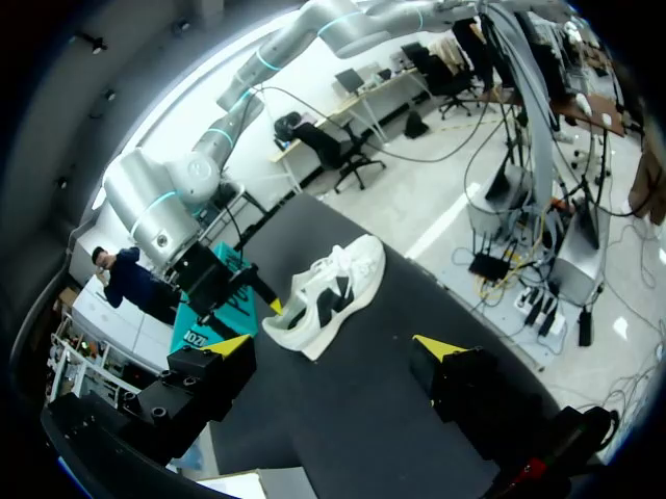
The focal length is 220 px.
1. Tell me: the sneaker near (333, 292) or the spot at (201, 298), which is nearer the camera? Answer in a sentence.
Of the sneaker near (333, 292) and the spot at (201, 298), the shallower in depth is the spot at (201, 298).
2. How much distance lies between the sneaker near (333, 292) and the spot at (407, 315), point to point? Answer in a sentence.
As the crow flies, the sneaker near (333, 292) to the spot at (407, 315) is 14.0 cm.
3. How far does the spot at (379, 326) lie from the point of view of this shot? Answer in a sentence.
Along the camera's viewing axis, the spot at (379, 326) is 37.3 cm out.
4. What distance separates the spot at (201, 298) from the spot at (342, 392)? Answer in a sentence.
The spot at (201, 298) and the spot at (342, 392) are 27.4 cm apart.
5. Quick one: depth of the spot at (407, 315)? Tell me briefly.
The spot at (407, 315) sits 35.5 cm from the camera.
